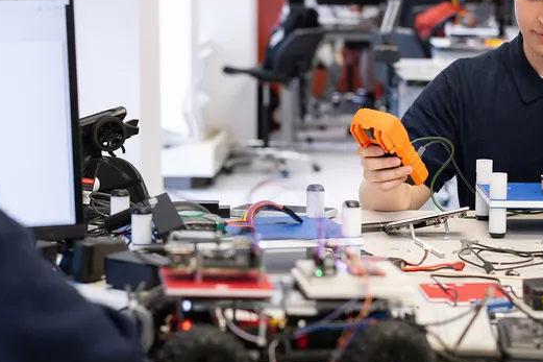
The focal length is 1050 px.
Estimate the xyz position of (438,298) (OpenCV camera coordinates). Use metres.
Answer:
(0.21, 0.15, 1.36)

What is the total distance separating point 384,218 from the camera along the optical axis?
186 centimetres

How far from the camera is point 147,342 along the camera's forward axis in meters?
1.07

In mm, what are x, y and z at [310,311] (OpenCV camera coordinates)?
(40, 135, 1092)

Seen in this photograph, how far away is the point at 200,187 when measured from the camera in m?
6.28

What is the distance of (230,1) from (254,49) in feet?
1.43

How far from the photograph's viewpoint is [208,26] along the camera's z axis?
303 inches

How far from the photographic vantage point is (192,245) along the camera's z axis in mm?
1130

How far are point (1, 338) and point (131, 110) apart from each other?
2405 millimetres

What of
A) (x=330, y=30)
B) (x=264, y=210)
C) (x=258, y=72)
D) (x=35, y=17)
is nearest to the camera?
(x=35, y=17)

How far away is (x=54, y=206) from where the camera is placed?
4.66 feet

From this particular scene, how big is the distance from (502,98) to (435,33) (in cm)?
395

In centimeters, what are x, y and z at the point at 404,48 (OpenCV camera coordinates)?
(78, -78, 615)

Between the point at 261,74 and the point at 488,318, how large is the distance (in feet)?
18.9

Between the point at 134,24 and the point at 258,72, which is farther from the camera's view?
the point at 258,72

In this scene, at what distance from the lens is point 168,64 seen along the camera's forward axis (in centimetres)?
632

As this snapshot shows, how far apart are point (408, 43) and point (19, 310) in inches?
213

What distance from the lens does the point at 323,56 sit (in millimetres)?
9494

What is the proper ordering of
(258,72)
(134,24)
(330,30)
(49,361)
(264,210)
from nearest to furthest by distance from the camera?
(49,361) < (264,210) < (134,24) < (258,72) < (330,30)

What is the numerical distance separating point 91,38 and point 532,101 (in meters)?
1.63

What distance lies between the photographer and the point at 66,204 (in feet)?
4.68

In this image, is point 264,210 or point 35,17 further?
point 264,210

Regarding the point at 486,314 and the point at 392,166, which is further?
the point at 392,166
